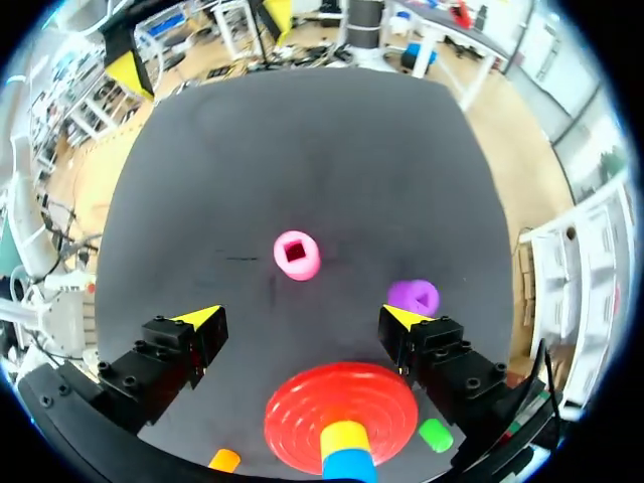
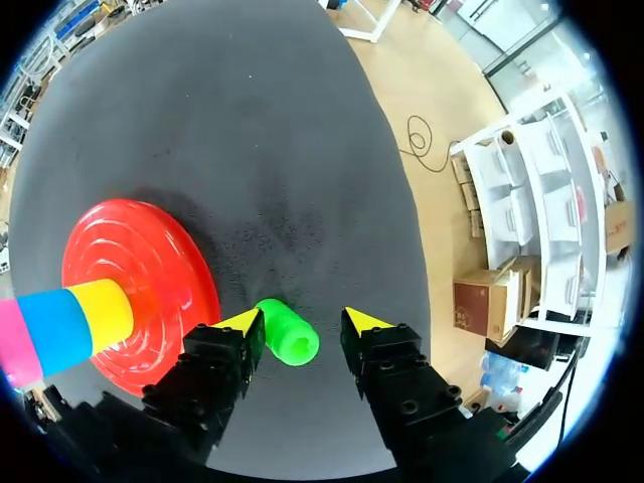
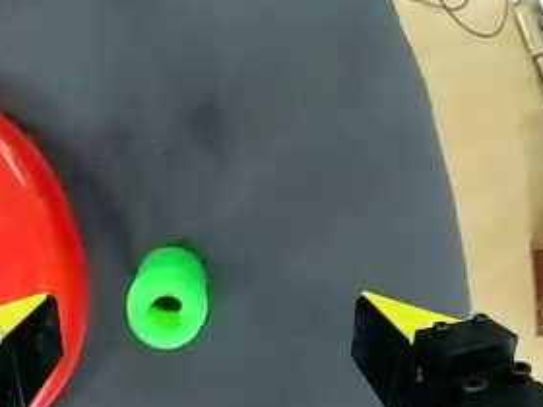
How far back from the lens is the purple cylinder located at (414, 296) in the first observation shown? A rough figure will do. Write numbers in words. Sixteen centimetres.
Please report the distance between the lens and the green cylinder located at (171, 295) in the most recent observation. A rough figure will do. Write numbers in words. Twelve centimetres.
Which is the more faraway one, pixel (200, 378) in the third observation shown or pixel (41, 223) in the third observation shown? Pixel (200, 378) in the third observation shown.
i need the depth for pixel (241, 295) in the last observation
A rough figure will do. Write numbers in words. Seventeen centimetres.
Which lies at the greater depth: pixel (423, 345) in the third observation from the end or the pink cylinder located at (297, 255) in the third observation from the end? The pink cylinder located at (297, 255) in the third observation from the end.
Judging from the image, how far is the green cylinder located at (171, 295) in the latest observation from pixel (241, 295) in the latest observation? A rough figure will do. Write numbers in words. Five centimetres.
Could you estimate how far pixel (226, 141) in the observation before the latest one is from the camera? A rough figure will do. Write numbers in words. Fifteen centimetres.
